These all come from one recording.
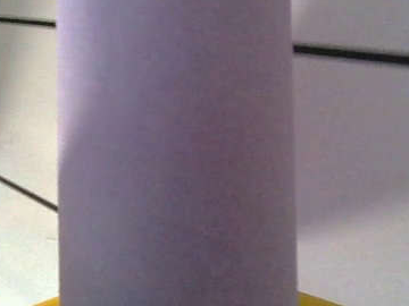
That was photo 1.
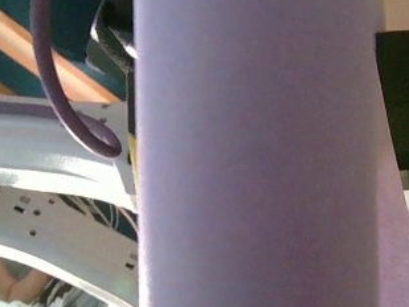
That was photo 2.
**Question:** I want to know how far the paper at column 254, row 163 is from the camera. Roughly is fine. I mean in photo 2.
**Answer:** The depth is 2 inches.

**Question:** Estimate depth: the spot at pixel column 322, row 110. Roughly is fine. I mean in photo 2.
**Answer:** Looks like 2 inches.

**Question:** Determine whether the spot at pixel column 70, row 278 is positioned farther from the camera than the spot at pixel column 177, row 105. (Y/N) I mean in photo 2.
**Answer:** Y.

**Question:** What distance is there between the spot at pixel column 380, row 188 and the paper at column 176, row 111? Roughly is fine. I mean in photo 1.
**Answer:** Straight line: 4 inches.

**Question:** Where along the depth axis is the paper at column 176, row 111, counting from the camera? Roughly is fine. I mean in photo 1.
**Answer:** Roughly 2 inches.

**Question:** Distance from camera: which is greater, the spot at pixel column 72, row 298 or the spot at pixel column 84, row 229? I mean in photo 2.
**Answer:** The spot at pixel column 72, row 298 sits farther back.

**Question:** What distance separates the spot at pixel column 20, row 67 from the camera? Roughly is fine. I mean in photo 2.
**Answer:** Approximately 29 inches.

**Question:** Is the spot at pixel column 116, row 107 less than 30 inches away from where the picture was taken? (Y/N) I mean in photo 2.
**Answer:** Y.

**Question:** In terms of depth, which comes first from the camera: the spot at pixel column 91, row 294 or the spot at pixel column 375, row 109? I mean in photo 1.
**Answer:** The spot at pixel column 91, row 294, it seems.

